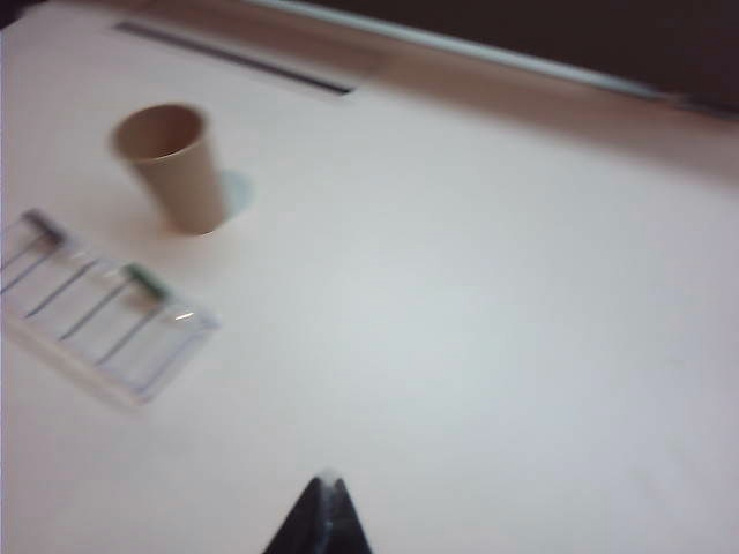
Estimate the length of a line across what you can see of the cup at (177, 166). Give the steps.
Physical span ≈ 6.2 cm
Opposite edges: (149, 189), (208, 143)
Span in pixels = √((208 − 149)² + (189 − 143)²) = 75 px
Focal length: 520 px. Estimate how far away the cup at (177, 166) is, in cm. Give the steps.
Distance = focal length × physical span / span in pixels = 520 × 6.2 / 75 = 43.0 cm
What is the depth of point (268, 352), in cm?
38.9
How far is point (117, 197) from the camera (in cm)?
50.1
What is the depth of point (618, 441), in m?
0.338
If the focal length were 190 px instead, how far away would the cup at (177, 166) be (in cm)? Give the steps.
Distance = focal length × physical span / span in pixels = 190 × 6.2 / 75 = 15.7 cm
